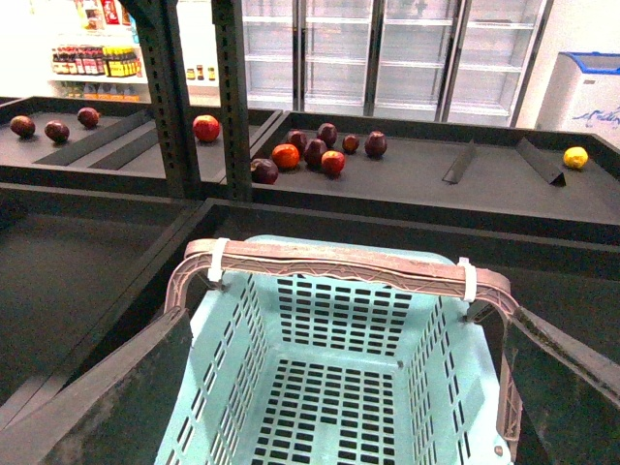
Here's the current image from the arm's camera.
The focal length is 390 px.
**Less than 130 centimetres between the lens and the blue basket at x=329, y=388?**
Yes.

**From the camera's point of view, is the point at x=331, y=446 more than 100 centimetres away?**
No.

**Quick one: how much further out is the point at x=619, y=297 than the point at x=338, y=419?**
22.3 centimetres.

